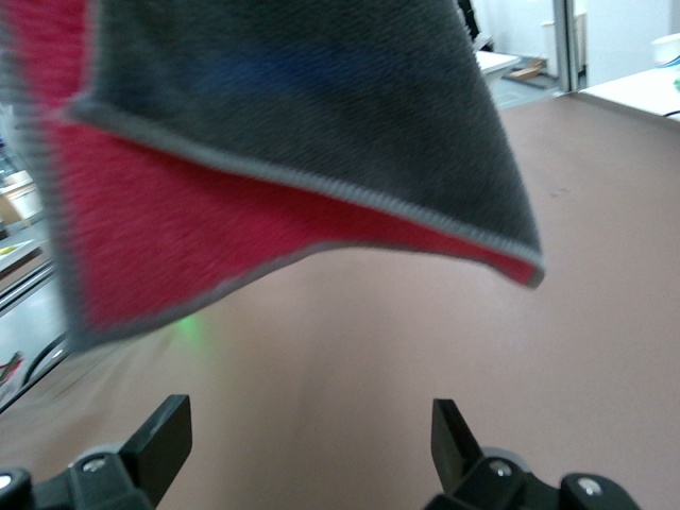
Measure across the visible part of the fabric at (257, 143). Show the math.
Real size ≈ 17.0 cm
Edge pixels: (36, 175), (494, 111)
Apparent size = √((494 - 36)² + (175 - 111)²) = 462 px
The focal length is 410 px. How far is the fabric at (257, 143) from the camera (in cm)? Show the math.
Distance from the camera = focal length × real size / apparent size = 410 × 17.0 / 462 = 15.1 cm
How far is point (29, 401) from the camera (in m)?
0.608
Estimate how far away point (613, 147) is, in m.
0.755
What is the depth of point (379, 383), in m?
0.425
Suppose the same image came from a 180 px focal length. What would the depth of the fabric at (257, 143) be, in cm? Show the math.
Distance from the camera = focal length × real size / apparent size = 180 × 17.0 / 462 = 6.6 cm
